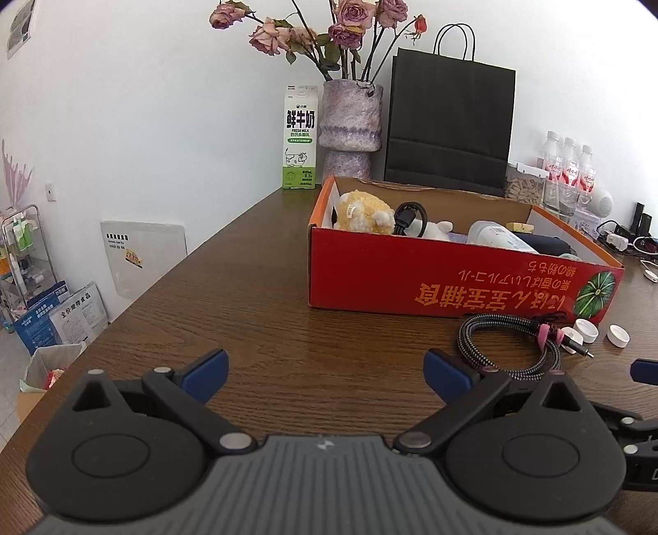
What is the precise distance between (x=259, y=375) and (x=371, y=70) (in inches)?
26.64

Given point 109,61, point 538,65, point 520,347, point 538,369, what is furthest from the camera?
point 109,61

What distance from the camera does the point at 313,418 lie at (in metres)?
0.164

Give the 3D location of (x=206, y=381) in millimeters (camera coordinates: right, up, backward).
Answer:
(-49, -44, -114)

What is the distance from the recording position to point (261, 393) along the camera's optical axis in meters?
0.177

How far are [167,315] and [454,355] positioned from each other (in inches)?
9.30

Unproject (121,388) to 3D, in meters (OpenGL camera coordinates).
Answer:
(-0.067, -0.037, -0.079)

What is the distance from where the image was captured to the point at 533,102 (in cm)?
54.0

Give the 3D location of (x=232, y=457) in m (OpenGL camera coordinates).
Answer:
(-0.019, -0.036, -0.051)

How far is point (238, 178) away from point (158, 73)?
435 millimetres

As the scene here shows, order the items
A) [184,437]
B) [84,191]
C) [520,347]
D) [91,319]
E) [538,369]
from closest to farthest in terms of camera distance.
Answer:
[184,437]
[538,369]
[520,347]
[84,191]
[91,319]

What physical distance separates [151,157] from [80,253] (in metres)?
0.654

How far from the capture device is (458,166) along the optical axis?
565mm

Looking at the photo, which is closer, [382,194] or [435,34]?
[382,194]

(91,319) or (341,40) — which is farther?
(91,319)

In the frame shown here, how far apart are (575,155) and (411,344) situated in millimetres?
745

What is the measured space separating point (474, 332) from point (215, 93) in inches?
31.87

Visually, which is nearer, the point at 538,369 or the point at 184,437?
the point at 184,437

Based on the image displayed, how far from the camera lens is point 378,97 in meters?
0.547

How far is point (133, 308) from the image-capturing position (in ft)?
0.797

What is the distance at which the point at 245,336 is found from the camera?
0.224 metres

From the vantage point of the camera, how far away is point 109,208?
0.899 metres

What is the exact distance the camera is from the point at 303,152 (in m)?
0.629
